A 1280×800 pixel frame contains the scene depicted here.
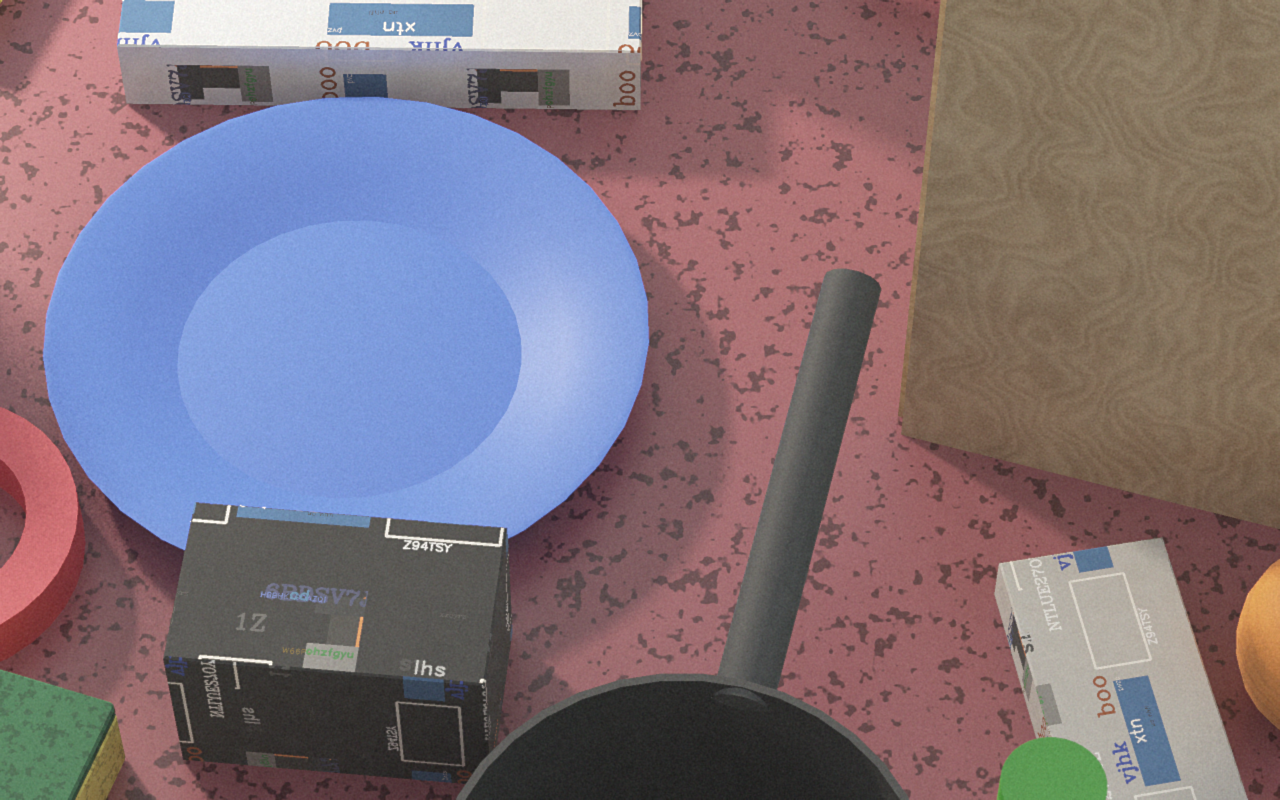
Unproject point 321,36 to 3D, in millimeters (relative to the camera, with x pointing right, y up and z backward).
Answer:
(-133, 152, -1530)

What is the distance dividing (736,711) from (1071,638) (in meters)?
0.154

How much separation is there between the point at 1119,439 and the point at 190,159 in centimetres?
40.1

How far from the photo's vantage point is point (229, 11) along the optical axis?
1538mm

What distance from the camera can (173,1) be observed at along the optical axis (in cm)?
154.1

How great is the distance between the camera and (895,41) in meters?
1.580

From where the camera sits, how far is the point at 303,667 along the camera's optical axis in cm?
131.0

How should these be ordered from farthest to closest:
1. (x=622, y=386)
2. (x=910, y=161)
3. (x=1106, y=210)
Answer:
1. (x=910, y=161)
2. (x=622, y=386)
3. (x=1106, y=210)

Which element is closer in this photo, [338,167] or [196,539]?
[196,539]

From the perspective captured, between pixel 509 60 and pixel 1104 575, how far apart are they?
34.1 cm

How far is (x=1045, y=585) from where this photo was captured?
4.562ft

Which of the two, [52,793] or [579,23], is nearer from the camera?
[52,793]

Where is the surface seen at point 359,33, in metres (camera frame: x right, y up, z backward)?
(-0.117, 0.153, -1.531)

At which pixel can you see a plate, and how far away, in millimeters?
(347, 322), 1486 millimeters

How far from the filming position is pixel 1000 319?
1.381 meters

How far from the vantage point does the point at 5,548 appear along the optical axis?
4.683ft

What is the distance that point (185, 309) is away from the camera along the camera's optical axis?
4.885ft

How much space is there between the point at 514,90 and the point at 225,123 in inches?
4.83
